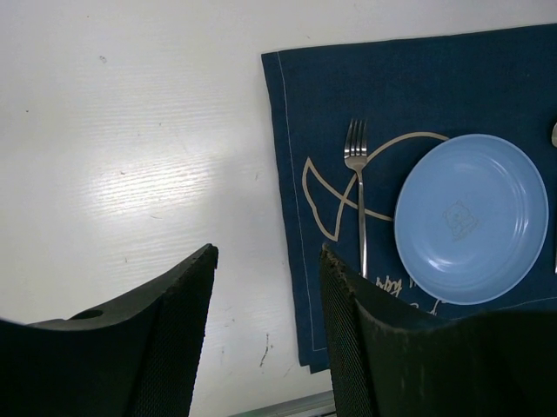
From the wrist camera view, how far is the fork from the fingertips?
10.6 inches
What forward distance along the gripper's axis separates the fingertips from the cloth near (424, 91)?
10.9 inches
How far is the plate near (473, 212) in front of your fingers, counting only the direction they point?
7.2 inches
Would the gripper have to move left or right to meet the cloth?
Right
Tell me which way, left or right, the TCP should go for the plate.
Right
